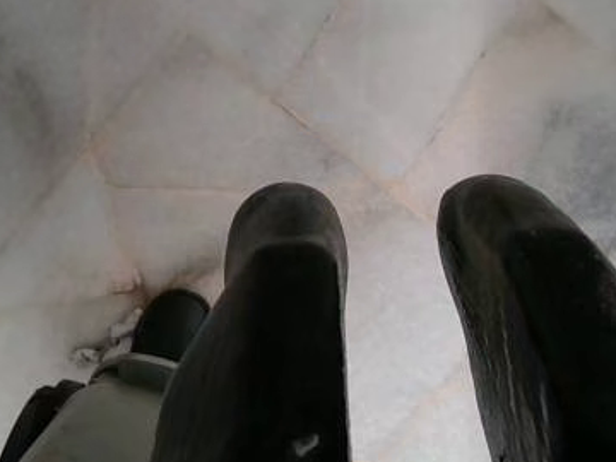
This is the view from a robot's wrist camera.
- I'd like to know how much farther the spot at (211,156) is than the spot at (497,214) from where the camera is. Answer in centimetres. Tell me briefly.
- Roughly 56.2 cm farther from the camera.
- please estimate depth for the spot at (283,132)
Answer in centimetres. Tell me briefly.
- Looks like 65.7 cm.
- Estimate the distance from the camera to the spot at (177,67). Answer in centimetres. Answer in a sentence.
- The depth is 64.0 cm.
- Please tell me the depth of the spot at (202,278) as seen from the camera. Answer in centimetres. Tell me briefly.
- 65.1 cm, roughly.
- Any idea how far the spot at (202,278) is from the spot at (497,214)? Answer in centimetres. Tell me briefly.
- Around 58.0 cm.
